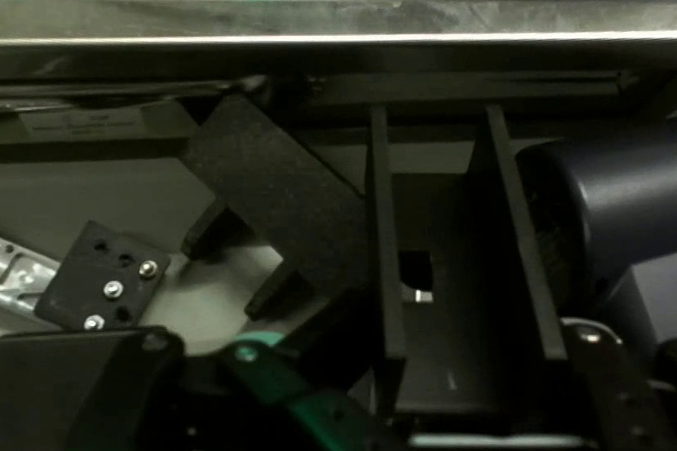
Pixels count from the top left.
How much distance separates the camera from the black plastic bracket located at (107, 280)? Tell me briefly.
7.7 inches.
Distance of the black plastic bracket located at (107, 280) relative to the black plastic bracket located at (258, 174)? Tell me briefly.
2.4 inches
